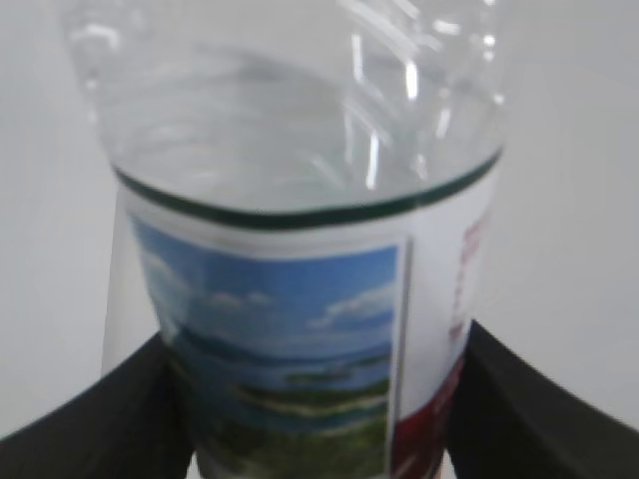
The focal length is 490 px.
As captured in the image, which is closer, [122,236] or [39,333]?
[39,333]

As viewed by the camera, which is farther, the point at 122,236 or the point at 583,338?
the point at 122,236

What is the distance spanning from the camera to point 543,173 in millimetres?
376

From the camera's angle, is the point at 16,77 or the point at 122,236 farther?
the point at 122,236

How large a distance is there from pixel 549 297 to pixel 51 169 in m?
0.39

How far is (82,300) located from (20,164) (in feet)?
0.39

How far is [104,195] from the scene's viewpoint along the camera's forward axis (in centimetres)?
44.5

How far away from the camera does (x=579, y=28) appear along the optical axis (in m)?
0.36

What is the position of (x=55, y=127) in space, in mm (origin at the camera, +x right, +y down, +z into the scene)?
(-208, -74, 387)

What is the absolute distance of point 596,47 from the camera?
35.6 centimetres

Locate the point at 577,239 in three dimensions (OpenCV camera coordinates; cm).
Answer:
(19.2, 1.4, 37.0)

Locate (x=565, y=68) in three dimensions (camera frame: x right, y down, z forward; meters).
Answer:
(0.180, -0.113, 0.364)

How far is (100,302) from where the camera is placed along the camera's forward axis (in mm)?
424

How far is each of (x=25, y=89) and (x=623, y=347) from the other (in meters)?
0.47

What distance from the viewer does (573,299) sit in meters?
0.37

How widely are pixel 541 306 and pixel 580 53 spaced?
0.620 feet

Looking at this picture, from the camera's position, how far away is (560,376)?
0.36 metres

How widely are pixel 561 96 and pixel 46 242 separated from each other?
39.8 cm

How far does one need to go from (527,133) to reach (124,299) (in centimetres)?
37.5

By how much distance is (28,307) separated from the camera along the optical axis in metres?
0.34

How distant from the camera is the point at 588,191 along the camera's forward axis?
1.208ft
